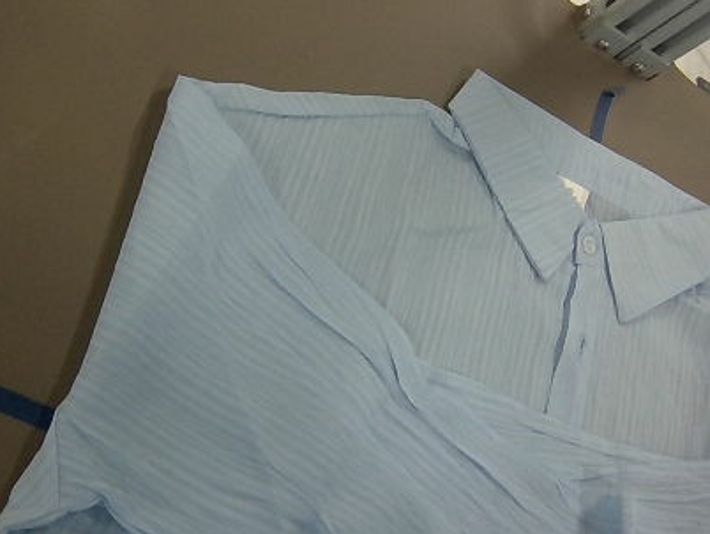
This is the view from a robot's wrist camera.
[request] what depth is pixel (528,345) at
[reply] approximately 19.3 in
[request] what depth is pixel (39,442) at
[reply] approximately 13.9 in
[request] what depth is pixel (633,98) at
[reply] approximately 23.5 in
